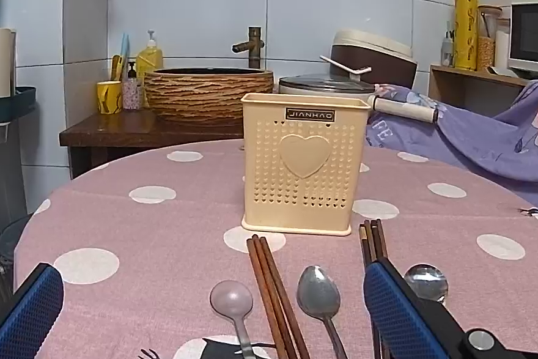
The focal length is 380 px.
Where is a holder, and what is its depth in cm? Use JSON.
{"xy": [304, 167], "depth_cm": 41.1}
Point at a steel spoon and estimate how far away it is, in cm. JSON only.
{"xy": [318, 293], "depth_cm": 29.6}
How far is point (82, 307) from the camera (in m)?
0.29
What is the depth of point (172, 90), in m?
0.97
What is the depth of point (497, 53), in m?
1.01
